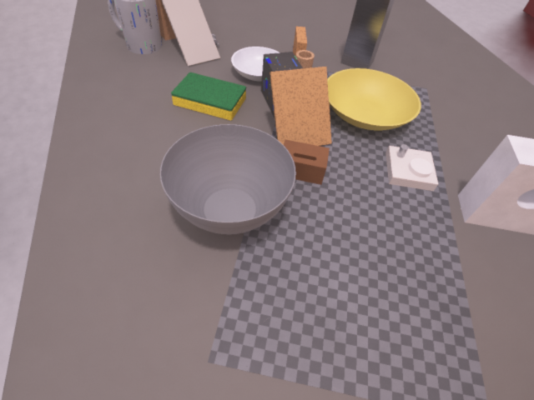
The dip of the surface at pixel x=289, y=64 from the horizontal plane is 0°.
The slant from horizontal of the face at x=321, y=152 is 0°.
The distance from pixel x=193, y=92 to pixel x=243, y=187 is 20.2 centimetres.
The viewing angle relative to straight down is 39°.
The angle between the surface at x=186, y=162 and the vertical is 24°.
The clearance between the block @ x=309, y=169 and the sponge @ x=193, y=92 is 11.0 centimetres.
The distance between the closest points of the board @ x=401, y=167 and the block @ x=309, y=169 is 9.3 centimetres.
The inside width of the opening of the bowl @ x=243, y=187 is 14.4 centimetres.
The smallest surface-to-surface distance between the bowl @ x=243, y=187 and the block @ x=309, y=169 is 2.8 centimetres.
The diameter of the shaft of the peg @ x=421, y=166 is 3.2 centimetres.
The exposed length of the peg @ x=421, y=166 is 0.7 centimetres.
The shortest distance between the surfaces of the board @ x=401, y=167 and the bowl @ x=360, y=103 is 2.7 centimetres.
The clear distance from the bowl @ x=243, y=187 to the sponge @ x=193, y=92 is 11.6 centimetres.
